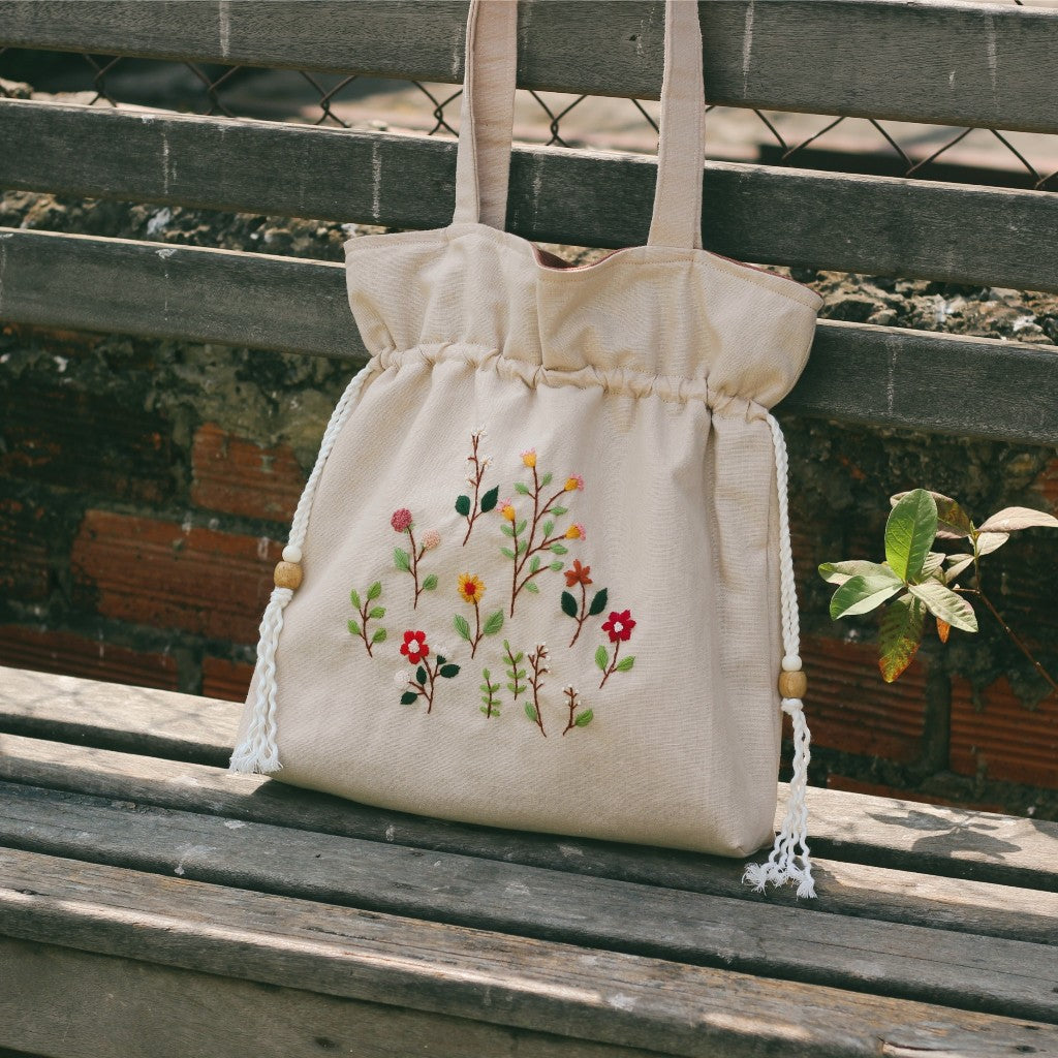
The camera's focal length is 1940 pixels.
Would a ruler show the plant leaf near (910, 533) as wider than 0.02 metres?
=> Yes.
How long would the white cord tassel near (797, 808) be if I held it up to a ruler? Round it.
=> 0.3 metres.
Depth reading at the plant leaf near (910, 533)? Round it.
=> 1.2 metres.
